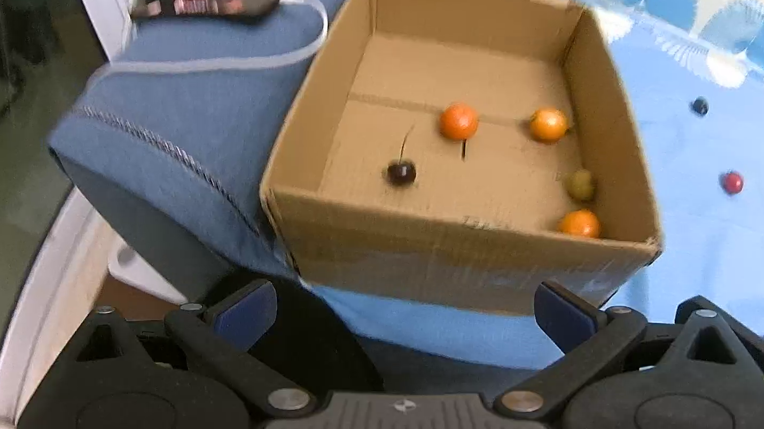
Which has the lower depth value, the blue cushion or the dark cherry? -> Closer: the blue cushion
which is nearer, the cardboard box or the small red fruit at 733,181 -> The cardboard box is closest.
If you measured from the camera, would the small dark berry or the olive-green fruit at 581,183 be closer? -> Going with the olive-green fruit.
